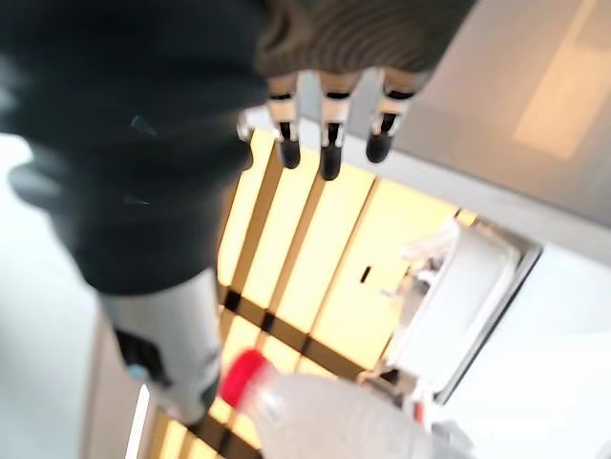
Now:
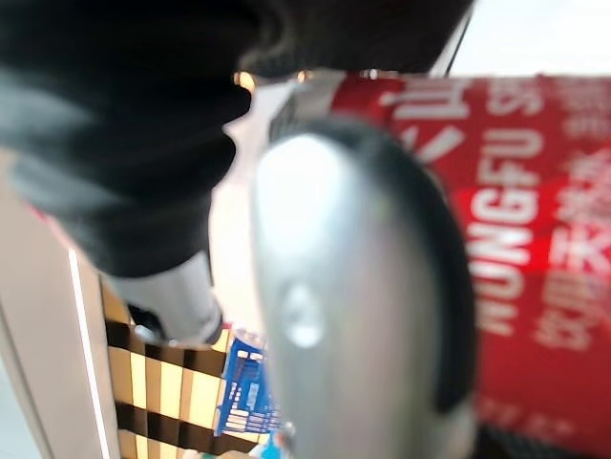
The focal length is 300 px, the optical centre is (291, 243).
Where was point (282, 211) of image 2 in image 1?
out of view
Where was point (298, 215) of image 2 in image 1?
out of view
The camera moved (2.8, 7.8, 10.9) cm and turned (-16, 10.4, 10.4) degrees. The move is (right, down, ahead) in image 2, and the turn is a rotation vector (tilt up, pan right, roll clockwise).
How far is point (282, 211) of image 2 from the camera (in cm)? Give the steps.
Match in image 1: out of view, so can't triangulate
Depth ≈ 5.8 cm
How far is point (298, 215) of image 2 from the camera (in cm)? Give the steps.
Match in image 1: out of view, so can't triangulate
Depth ≈ 5.6 cm
